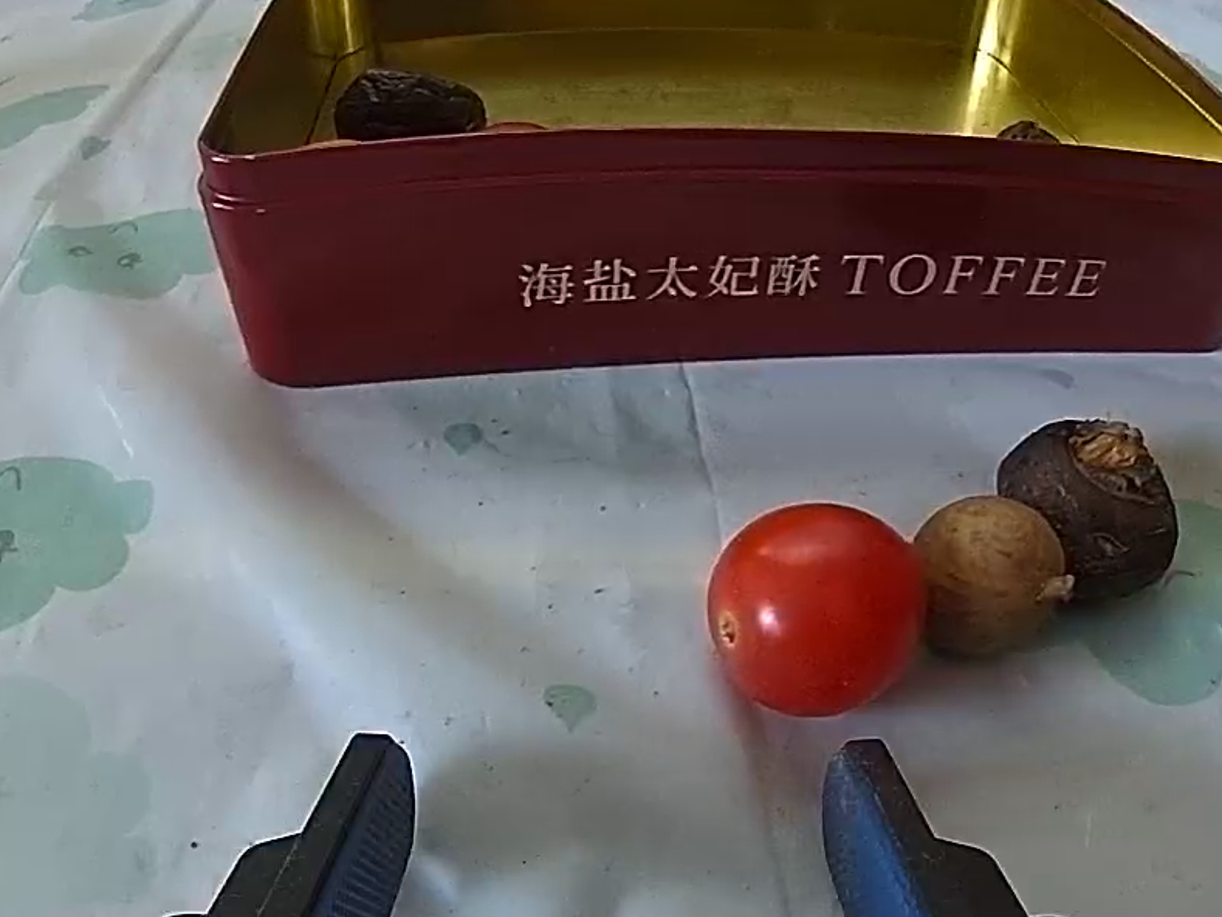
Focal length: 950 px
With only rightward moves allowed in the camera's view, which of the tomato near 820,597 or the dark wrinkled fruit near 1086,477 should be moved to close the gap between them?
the tomato

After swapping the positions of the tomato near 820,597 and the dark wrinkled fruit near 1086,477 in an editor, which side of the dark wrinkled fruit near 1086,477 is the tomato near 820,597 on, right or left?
right

